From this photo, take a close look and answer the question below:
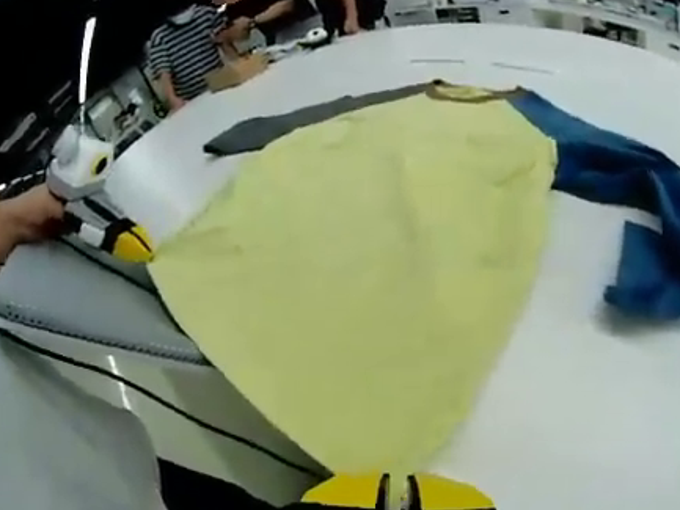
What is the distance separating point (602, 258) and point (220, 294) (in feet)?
0.89

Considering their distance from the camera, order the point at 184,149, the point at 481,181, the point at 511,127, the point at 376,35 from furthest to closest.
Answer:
1. the point at 376,35
2. the point at 184,149
3. the point at 511,127
4. the point at 481,181

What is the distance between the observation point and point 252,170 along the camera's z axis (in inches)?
14.92

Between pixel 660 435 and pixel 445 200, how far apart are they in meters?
0.20

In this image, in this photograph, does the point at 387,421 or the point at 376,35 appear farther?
the point at 376,35

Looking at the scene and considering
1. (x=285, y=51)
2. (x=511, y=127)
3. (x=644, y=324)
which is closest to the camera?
(x=644, y=324)

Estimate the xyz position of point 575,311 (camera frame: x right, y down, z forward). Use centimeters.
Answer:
(12.5, 2.6, 14.4)

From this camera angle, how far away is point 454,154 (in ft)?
0.88

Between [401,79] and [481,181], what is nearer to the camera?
[481,181]

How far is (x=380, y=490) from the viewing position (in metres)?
0.08

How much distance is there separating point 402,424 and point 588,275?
13.7 cm

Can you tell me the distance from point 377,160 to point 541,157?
14.4 centimetres

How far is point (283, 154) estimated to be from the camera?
1.238 ft

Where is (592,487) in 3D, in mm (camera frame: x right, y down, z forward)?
(106, 95, 83)

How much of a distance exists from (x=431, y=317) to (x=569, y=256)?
0.10 metres

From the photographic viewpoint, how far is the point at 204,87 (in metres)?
1.71

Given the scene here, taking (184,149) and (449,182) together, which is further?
(184,149)

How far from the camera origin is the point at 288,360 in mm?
181

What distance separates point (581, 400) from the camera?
0.11m

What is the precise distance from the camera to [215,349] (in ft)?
0.67

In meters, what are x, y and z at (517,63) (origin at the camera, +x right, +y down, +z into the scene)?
(0.277, -0.345, 0.440)

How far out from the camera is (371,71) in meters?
0.58

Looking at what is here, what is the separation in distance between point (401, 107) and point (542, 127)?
174 mm
